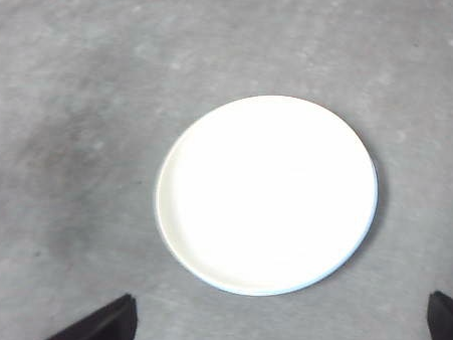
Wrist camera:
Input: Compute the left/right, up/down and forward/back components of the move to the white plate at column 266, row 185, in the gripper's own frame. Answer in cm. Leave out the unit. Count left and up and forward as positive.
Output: 1.6, -7.8, 31.9
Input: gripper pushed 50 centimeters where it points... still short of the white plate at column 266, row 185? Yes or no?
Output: No
